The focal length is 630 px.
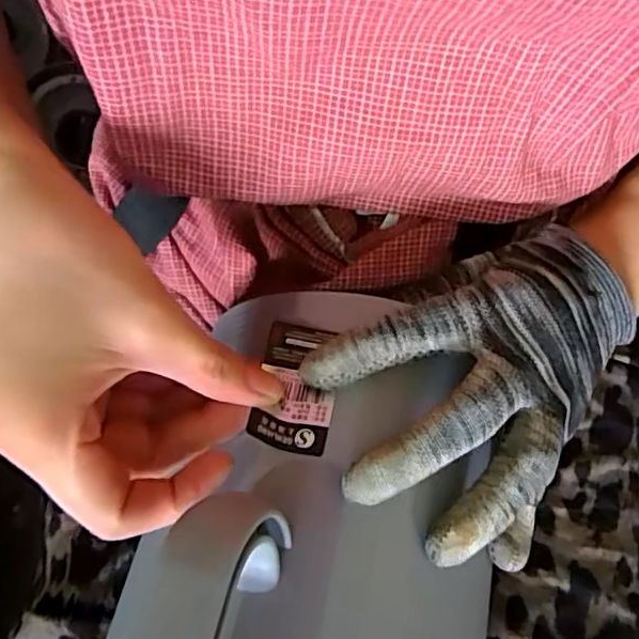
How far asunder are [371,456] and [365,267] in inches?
4.03

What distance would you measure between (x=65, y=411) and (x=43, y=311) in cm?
3.3

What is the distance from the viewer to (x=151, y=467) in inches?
9.43

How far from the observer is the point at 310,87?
0.786 feet

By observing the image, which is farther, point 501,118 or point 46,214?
point 501,118

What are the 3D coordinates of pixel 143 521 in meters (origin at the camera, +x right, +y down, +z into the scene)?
(-0.059, 0.068, 0.219)

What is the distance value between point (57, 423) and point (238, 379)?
0.067 metres

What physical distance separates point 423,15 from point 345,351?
12.4 centimetres

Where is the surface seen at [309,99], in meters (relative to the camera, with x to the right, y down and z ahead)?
(-0.004, -0.086, 0.243)

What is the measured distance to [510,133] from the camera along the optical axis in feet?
0.812

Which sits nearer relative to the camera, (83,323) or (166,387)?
(83,323)

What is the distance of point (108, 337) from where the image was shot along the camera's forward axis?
214 millimetres

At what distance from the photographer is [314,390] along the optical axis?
260mm

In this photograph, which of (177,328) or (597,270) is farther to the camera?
(597,270)

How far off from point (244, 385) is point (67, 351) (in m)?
0.067

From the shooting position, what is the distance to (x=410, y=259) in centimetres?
30.3

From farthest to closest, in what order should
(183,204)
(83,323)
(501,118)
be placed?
(183,204) → (501,118) → (83,323)

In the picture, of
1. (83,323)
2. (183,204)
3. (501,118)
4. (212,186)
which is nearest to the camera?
(83,323)

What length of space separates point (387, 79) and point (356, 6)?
4.2 cm

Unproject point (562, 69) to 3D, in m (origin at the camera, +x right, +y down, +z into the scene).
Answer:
(0.089, -0.091, 0.222)

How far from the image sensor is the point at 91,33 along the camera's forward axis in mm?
205

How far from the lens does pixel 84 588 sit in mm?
320

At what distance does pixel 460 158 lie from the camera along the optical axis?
0.255m
